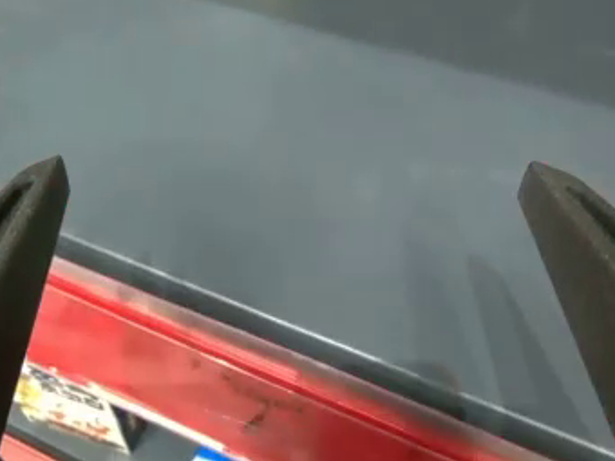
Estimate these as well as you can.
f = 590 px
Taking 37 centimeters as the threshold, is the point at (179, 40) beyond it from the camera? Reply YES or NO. NO
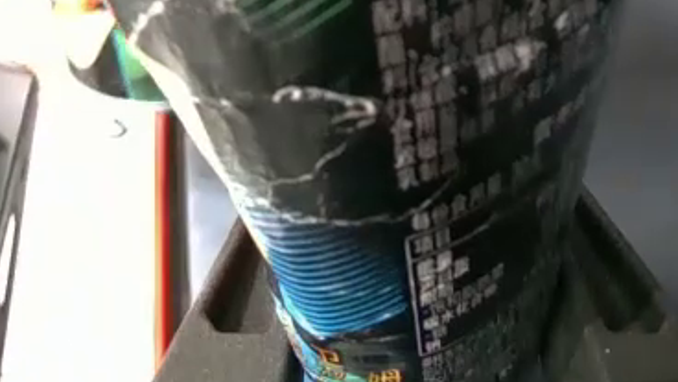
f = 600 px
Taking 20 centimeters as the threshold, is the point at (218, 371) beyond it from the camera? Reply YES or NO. NO
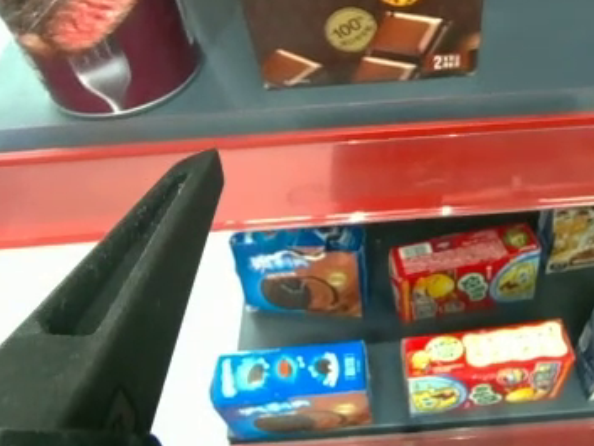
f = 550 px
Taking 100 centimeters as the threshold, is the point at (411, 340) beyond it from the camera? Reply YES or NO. NO
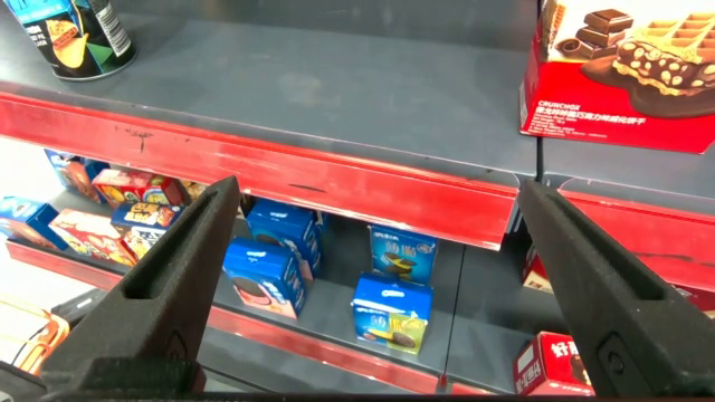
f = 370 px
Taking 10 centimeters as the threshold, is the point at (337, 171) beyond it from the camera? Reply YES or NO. YES
